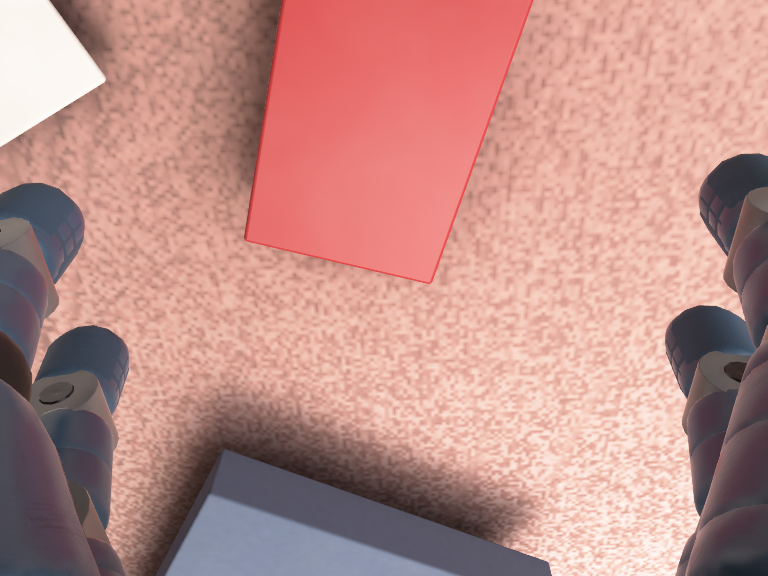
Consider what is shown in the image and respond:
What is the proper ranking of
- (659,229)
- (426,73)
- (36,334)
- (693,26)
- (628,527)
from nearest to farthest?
(36,334)
(426,73)
(693,26)
(659,229)
(628,527)

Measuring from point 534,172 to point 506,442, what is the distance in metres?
0.189

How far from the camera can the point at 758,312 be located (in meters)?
0.084

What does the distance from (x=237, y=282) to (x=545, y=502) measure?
0.889 ft

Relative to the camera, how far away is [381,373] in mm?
364

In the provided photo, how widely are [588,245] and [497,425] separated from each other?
137 mm

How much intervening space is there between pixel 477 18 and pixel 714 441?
0.565ft

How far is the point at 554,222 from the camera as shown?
1.019 ft

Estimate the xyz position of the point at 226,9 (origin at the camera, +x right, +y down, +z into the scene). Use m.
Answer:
(-0.069, -0.122, 0.259)

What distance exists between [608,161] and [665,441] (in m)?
0.208

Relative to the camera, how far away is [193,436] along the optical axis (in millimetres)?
393

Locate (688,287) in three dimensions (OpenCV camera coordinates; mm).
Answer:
(171, 0, 331)

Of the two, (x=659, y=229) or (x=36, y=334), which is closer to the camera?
(x=36, y=334)

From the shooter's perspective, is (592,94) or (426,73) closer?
(426,73)

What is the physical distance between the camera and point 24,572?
0.153 ft

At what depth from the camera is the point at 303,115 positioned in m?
0.238

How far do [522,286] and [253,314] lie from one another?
0.509ft

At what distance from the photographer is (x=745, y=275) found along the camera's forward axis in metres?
0.093

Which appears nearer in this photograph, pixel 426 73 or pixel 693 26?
pixel 426 73

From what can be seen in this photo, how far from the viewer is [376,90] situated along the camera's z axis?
0.232 m

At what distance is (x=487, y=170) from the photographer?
296 millimetres

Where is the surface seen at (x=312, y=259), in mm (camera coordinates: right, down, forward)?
(-39, -16, 323)

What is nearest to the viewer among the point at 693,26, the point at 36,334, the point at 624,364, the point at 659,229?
the point at 36,334
